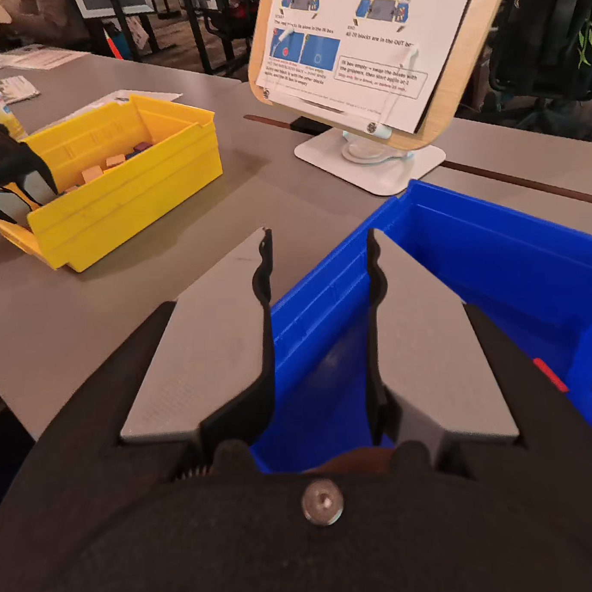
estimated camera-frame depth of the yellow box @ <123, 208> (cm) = 46
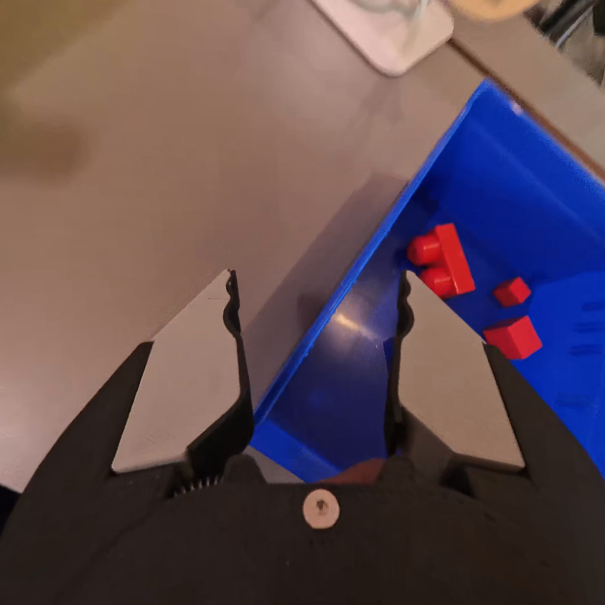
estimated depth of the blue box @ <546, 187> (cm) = 24
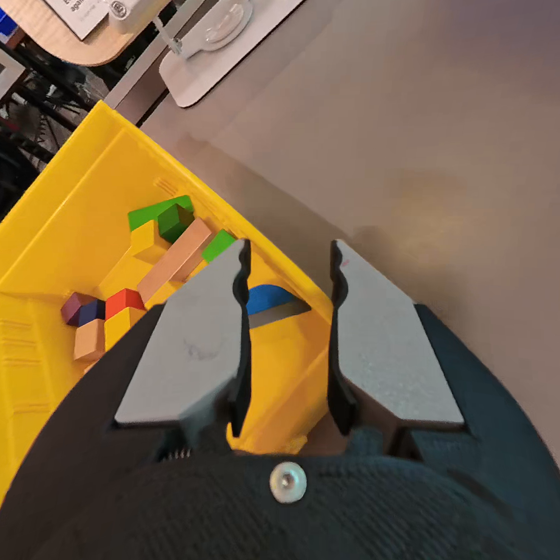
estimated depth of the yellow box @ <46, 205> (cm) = 28
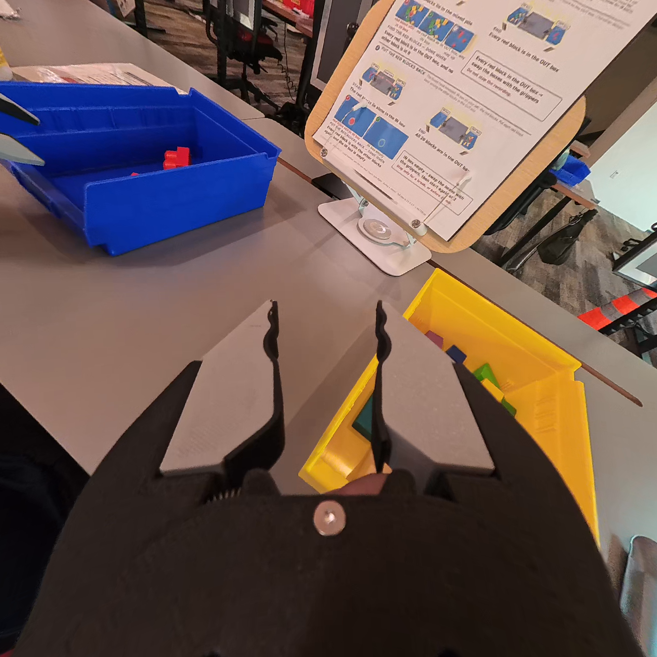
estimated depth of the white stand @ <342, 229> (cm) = 54
